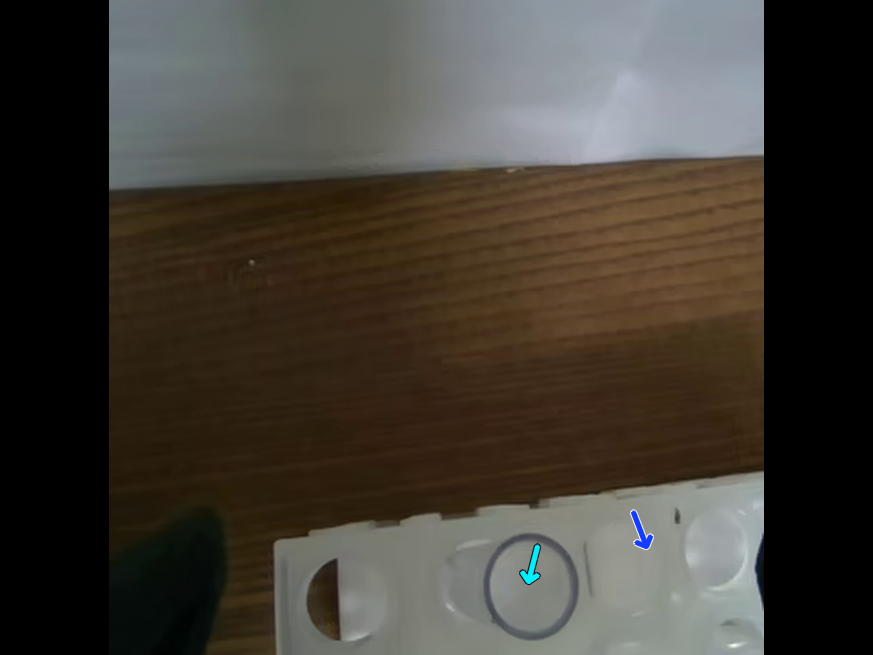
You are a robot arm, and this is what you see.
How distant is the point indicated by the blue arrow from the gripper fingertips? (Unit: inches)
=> 2.2 inches
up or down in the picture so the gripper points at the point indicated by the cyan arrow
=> Down
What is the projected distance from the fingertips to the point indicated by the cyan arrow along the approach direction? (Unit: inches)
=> 0.9 inches
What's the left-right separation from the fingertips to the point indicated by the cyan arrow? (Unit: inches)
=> Right by 0.3 inches
